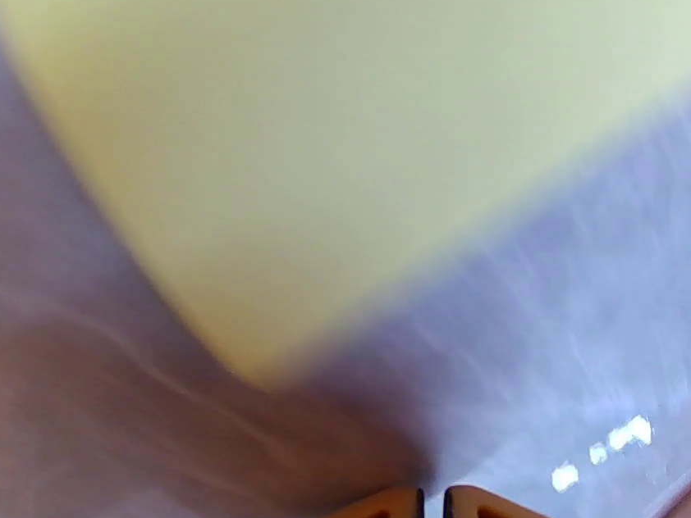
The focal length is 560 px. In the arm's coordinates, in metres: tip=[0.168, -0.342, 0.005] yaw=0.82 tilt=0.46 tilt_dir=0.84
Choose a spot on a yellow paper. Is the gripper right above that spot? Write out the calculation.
Yellow paper: at (304, 28)
Spot straight below the gripper: (387, 479)
Offset right in the image ~ -0.011 m
Offset up in the image ~ 0.076 m
Image right, in the arm's axes = (cos(yaw), sin(yaw)) = (cos(0.82), sin(0.82)) = (0.682, 0.731)
Image up, in the arm's axes = (-sin(yaw), cos(yaw)) = (-0.731, 0.682)
Move = offset right * image right + offset up * image up = -0.011 * (0.682, 0.731) + 0.076 * (-0.731, 0.682) = (-0.063, 0.044) m
Target = tip + move = (0.168, -0.342) + (-0.063, 0.044) = (0.105, -0.298) m
Distance to move = sqrt((-0.063)**2 + 0.044**2) = 0.077 m
Lined up (within 0.02 m)? 0.077 >= 0.02, so no
